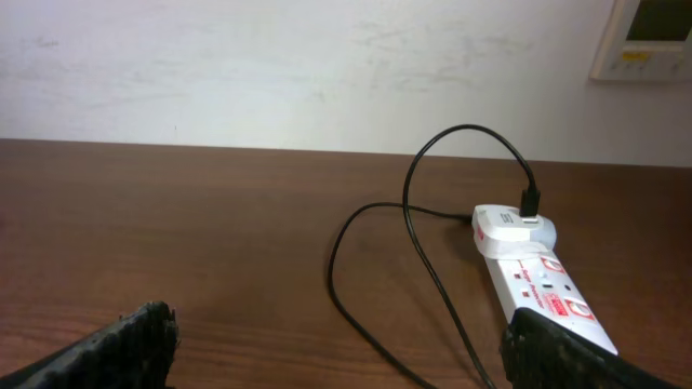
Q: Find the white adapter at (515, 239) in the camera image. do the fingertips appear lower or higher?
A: In the camera image, the fingertips appear lower than the white adapter at (515, 239).
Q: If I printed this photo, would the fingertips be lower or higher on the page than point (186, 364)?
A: In the photo, the fingertips appear higher than point (186, 364).
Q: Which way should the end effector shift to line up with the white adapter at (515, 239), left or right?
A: For the white adapter at (515, 239), it's right.
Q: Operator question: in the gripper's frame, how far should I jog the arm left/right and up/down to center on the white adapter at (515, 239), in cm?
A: Go 16.1 cm to the right and 10.4 cm down.
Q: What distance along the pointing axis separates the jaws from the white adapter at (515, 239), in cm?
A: About 21.1 cm.
